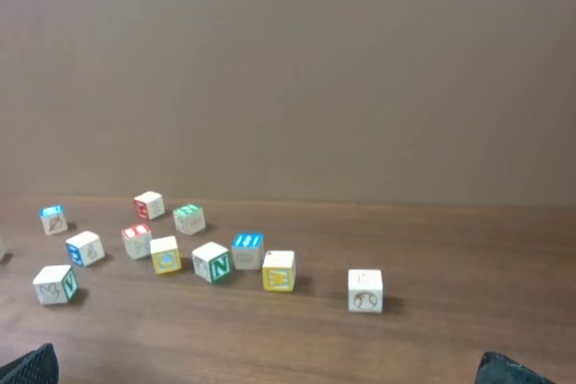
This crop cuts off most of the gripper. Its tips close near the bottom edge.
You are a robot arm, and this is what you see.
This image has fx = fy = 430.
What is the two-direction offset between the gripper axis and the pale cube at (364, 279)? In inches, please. right: 3.5 in and down: 5.9 in
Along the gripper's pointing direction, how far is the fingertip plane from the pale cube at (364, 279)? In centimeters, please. about 26.6 cm
